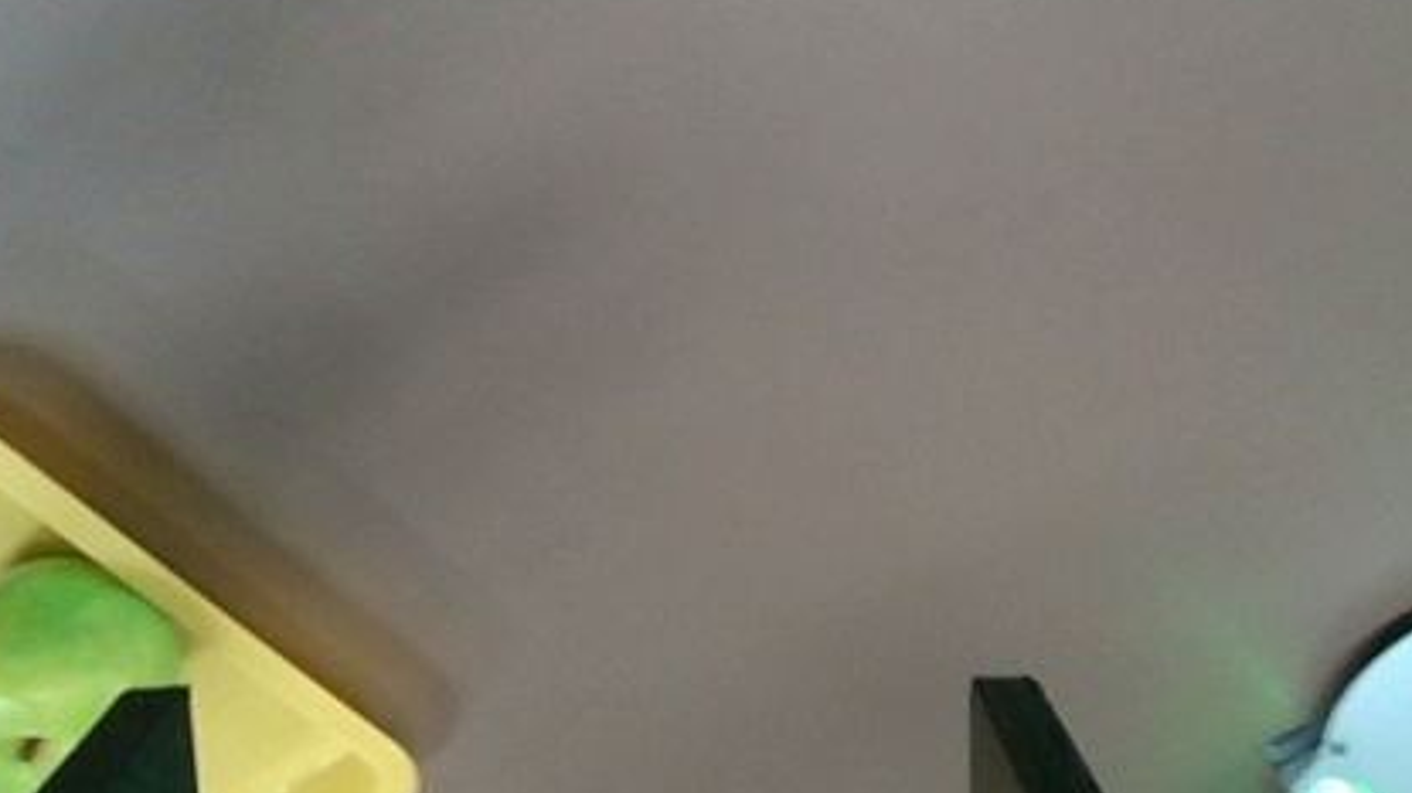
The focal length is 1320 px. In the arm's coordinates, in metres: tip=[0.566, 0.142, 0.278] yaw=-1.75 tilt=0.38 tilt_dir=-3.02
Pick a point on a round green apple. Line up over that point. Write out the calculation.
Round green apple: at (39, 655)
Spot straight below the gripper: (516, 6)
Error right in the image: about -0.167 m
Error up in the image: about -0.187 m
Image right, in the arm's axes = (cos(yaw), sin(yaw)) = (cos(-1.75), sin(-1.75)) = (-0.178, -0.984)
Image up, in the arm's axes = (-sin(yaw), cos(yaw)) = (0.984, -0.178)
Move = error right * image right + error up * image up = -0.167 * (-0.178, -0.984) + (-0.187) * (0.984, -0.178) = (-0.154, 0.198) m
New position = tip + move = (0.566, 0.142) + (-0.154, 0.198) = (0.412, 0.340) m
Distance to move = sqrt((-0.154)^2 + 0.198^2) = 0.251 m
Already lined up (within 0.02 m)? 0.251 >= 0.02, so no
